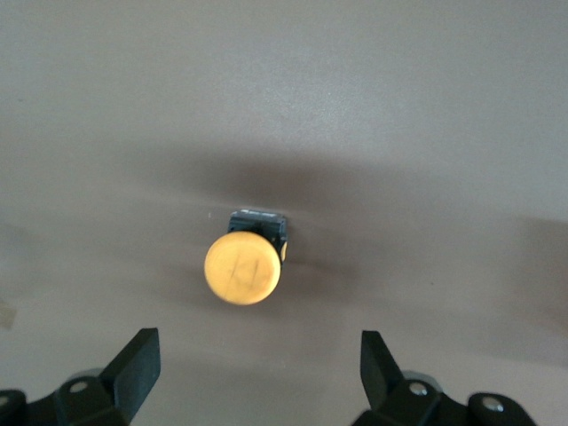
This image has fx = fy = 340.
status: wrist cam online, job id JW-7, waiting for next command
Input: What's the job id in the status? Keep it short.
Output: JW-7
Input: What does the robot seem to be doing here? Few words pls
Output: Probably approaching an object to grasp it
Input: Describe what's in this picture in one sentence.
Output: Two black gripper fingers at the bottom edge point toward a small object with a round yellow-orange disc and a black part, on a plain greyish surface.
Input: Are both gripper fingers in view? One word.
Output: Yes
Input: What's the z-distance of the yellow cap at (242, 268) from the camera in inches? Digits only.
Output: 6.8
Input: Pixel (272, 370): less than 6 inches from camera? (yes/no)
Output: no
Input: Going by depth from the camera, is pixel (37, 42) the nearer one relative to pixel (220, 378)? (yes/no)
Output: yes
